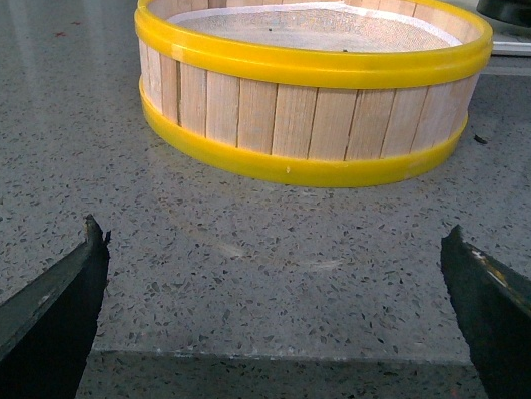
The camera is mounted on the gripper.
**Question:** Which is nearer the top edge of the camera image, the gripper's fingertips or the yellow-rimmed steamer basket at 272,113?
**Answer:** the yellow-rimmed steamer basket at 272,113

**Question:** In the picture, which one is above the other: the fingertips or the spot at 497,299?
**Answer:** the fingertips

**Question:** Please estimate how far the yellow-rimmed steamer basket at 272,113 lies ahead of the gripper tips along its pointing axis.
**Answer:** approximately 9.3 centimeters

